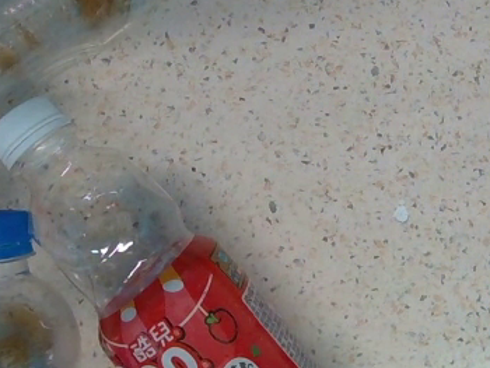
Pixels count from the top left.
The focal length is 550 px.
To push the white-capped bottle at x=154, y=280 off the nearer of the photo's left and right edges, which side of it do I poke, right or left?

right

Suppose you trimmed away the right half of the picture. Would most of the blue-capped bottle at x=9, y=330 remain?

yes

Put a dot at the midpoint of the white-capped bottle at x=154, y=280 and the blue-capped bottle at x=9, y=330: is the blue-capped bottle at x=9, y=330 to the dot's left or right?

left

